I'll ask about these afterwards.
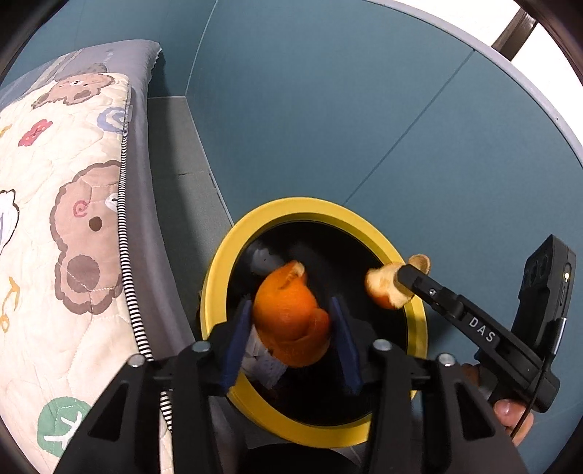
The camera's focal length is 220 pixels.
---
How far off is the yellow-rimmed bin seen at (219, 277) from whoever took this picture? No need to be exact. 7 inches
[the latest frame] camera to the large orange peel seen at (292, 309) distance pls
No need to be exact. 4 inches
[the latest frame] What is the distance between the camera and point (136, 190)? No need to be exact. 10 inches
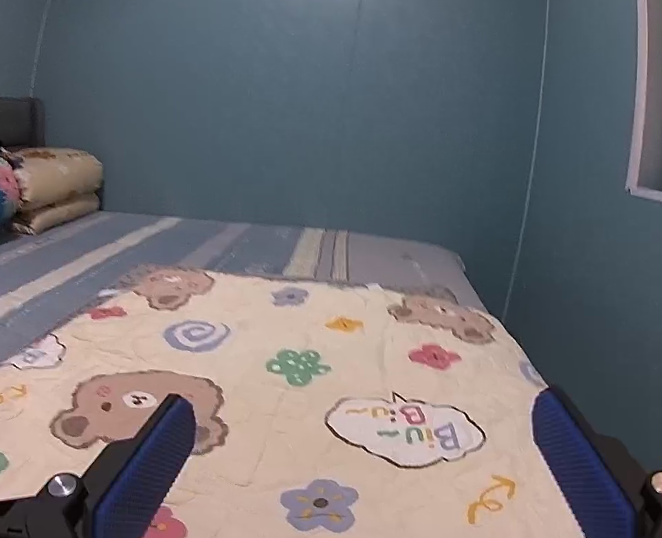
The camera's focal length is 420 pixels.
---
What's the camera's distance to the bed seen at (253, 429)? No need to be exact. 19 inches
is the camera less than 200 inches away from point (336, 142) yes
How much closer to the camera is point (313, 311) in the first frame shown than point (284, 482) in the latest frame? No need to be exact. 12 inches
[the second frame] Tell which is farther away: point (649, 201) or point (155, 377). point (649, 201)
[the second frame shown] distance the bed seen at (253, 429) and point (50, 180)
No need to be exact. 62 inches
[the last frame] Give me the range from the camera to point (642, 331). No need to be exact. 32 inches
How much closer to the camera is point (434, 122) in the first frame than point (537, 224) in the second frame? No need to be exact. 54 inches
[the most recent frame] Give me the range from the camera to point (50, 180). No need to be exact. 58 inches
